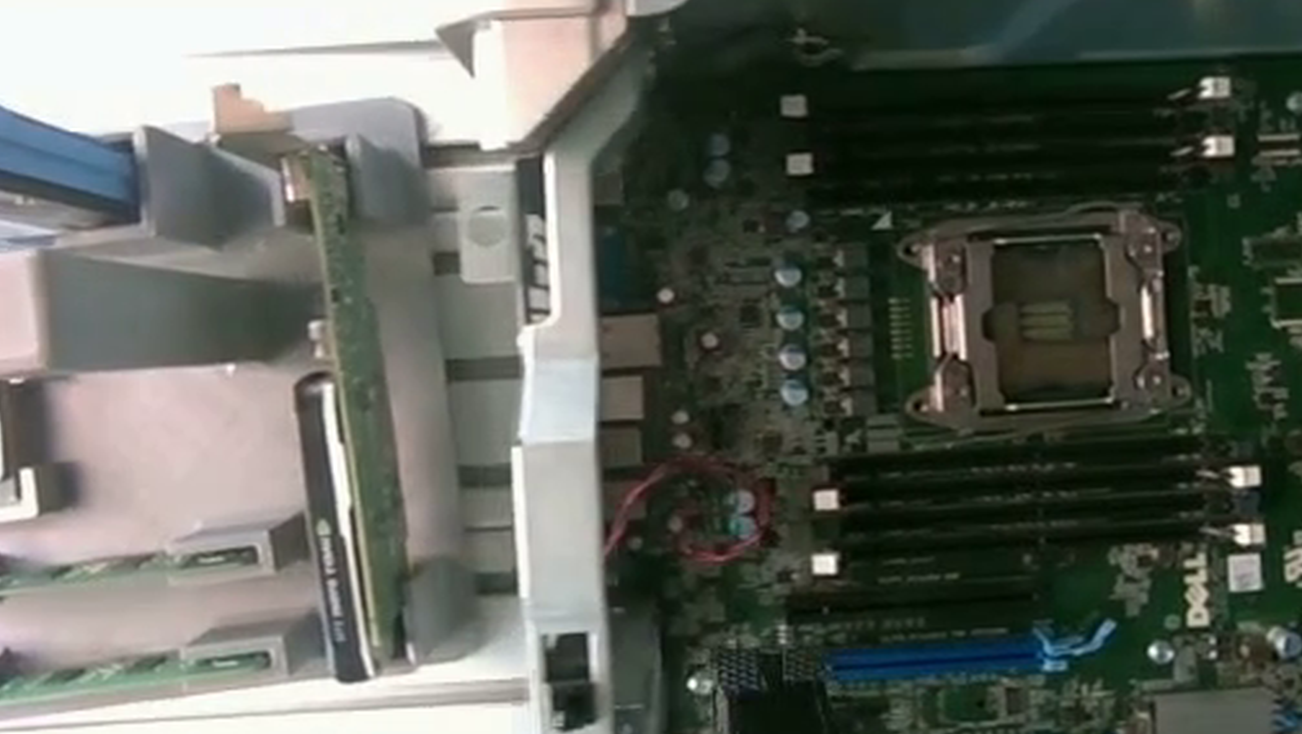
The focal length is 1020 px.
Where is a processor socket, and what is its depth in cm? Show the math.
Pixel: (1047, 303)
Opposite edges: (933, 327), (1162, 312)
Span in pixels = √((1162 - 933)² + (327 - 312)²) = 229 px
Real span ≈ 8.2 cm
Distance from the camera = focal length · real span / span in pixels = 1020 · 8.2 / 229 = 36.5 cm
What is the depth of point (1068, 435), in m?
0.36
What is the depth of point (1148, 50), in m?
0.35
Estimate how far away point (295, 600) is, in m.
0.36
